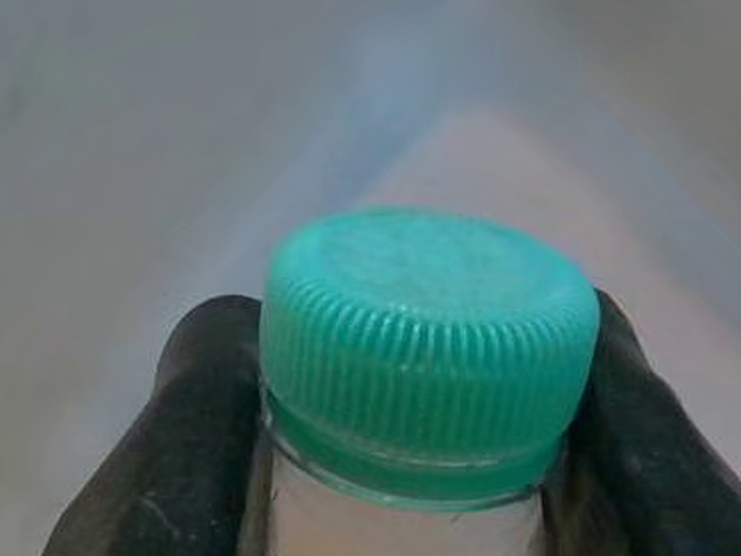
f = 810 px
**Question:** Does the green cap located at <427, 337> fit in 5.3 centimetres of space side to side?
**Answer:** Yep.

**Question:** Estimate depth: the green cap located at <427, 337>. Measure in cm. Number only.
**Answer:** 6.3

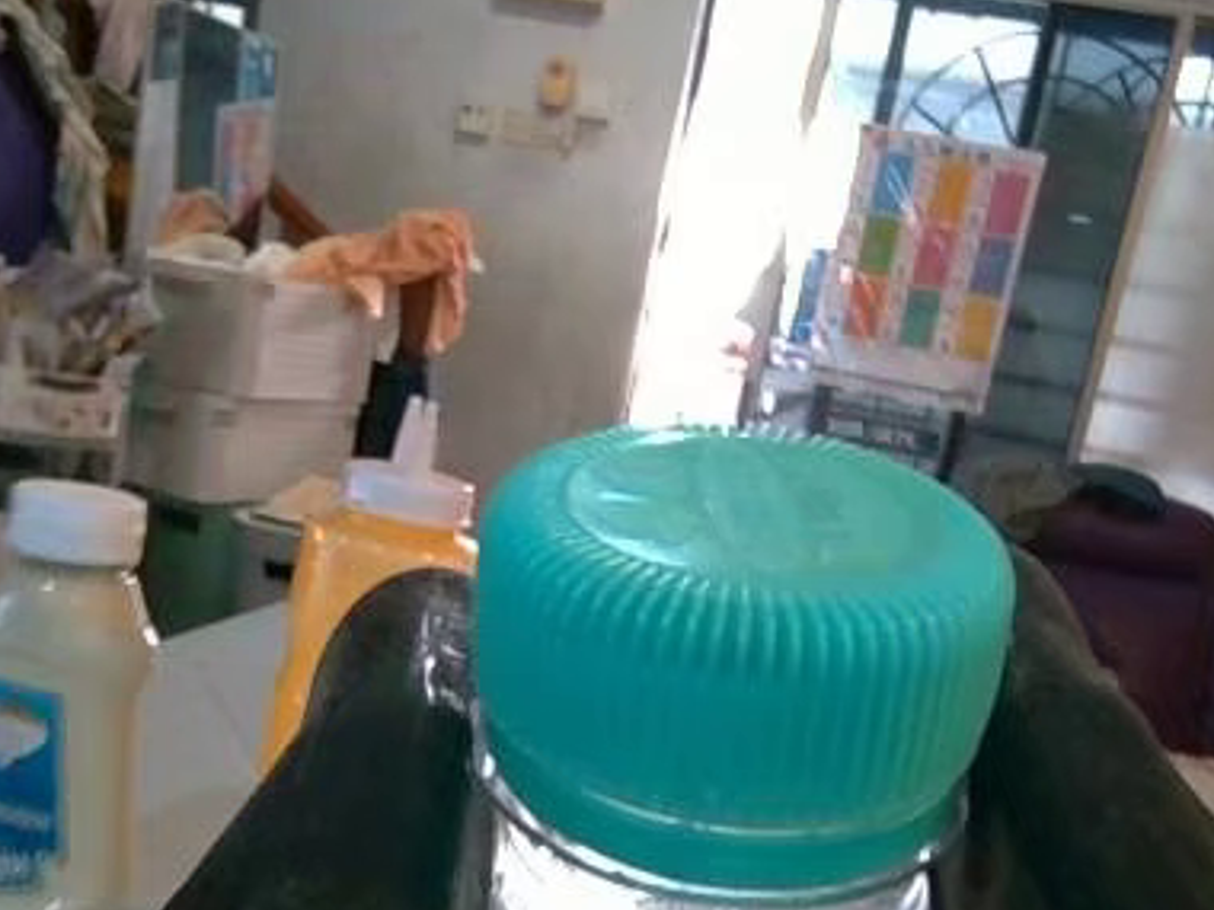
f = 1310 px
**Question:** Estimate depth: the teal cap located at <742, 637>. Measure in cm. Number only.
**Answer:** 6.2

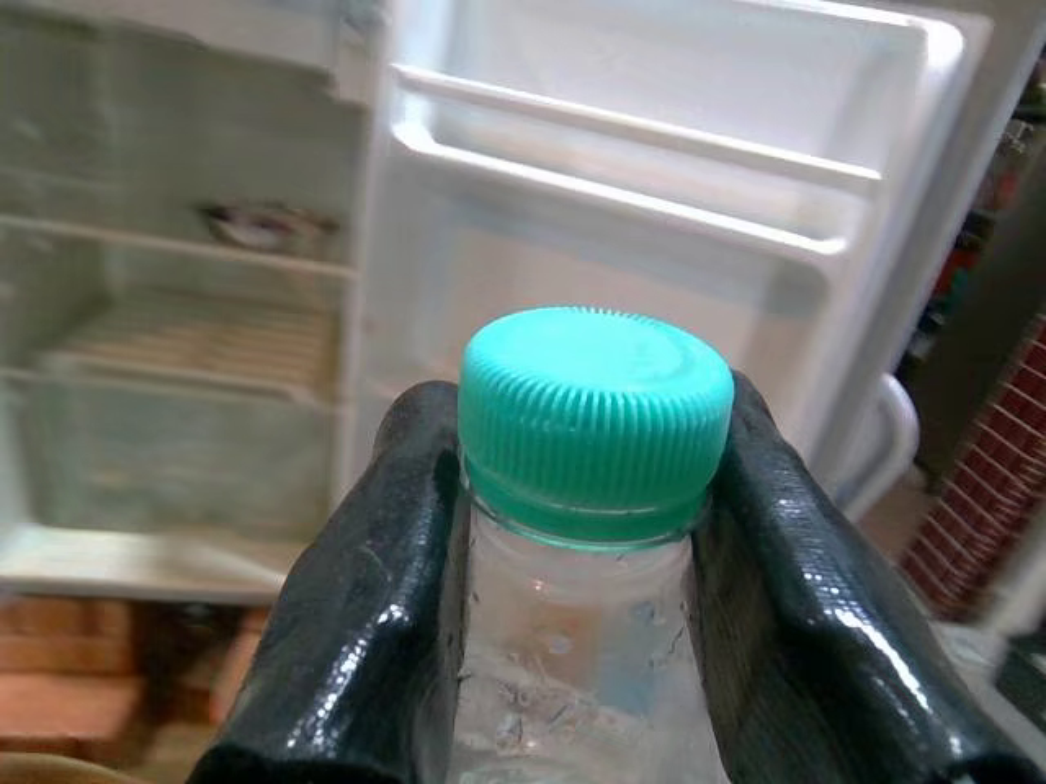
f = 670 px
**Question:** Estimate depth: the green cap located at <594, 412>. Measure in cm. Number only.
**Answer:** 6.3

